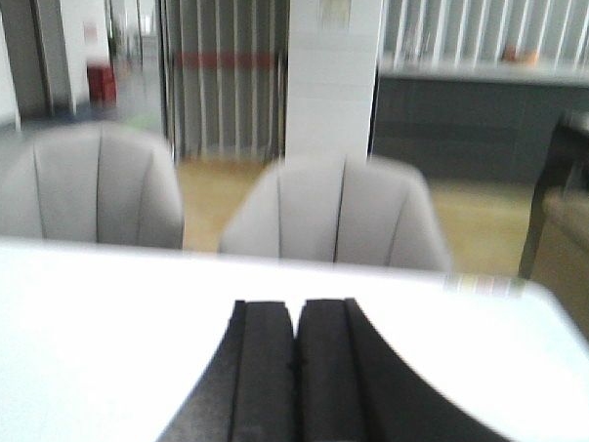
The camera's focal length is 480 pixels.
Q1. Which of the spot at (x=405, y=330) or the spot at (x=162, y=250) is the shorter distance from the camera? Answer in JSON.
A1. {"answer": "spot at (x=405, y=330)"}

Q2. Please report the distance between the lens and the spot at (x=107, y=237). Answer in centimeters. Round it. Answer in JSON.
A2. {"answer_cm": 122}

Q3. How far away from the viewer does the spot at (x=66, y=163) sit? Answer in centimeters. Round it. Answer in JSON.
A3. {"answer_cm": 119}

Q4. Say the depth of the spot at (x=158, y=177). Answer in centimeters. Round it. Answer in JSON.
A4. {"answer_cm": 116}

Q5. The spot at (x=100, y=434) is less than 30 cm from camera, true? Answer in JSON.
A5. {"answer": false}

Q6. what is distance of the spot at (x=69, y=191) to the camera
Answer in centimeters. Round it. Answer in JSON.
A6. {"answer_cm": 120}

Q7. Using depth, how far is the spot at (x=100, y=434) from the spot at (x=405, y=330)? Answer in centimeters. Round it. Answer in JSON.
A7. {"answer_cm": 45}

